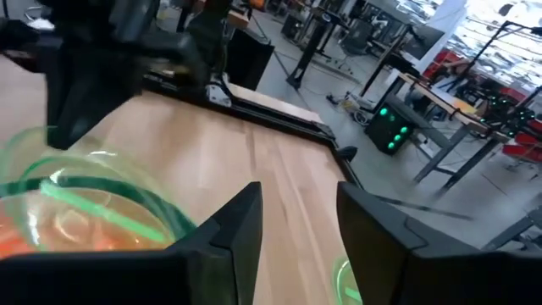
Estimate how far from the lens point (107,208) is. Maybe 28.0 cm.
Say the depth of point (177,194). Maybe 38.3 cm.
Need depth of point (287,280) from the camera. Close to 35.2 cm.
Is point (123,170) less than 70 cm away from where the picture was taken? yes
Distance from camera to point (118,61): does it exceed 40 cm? no
